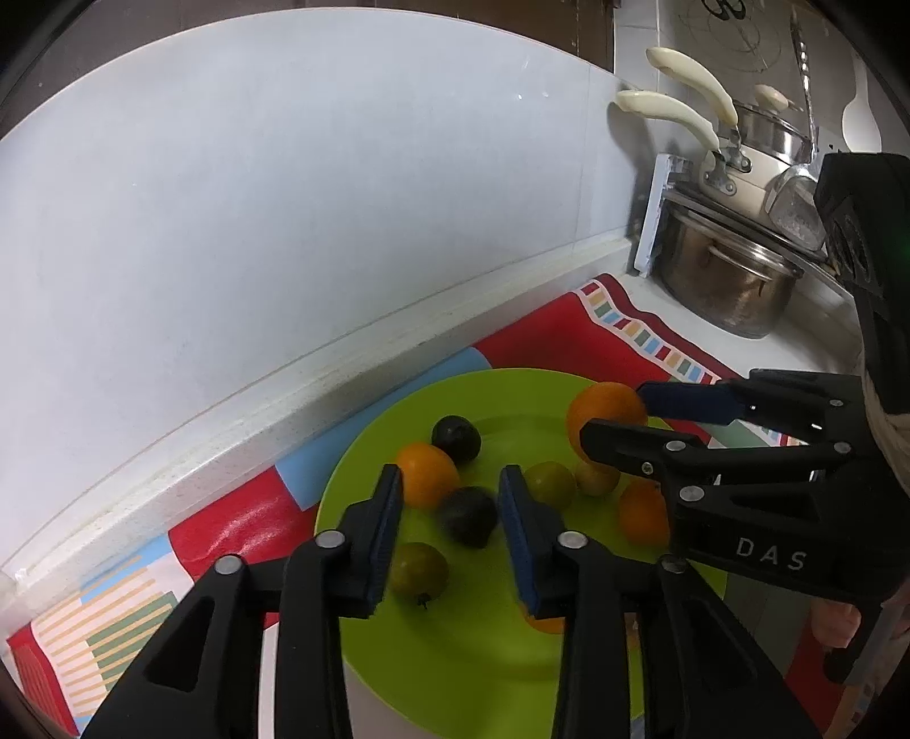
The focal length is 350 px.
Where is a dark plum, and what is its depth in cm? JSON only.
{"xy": [455, 438], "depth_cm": 18.5}
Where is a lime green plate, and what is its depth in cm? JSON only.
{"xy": [489, 671], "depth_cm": 11.4}
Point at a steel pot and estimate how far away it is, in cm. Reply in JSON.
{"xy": [728, 285], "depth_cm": 28.1}
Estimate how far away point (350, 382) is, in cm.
19.9
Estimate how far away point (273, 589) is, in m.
0.063
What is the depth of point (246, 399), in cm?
16.9
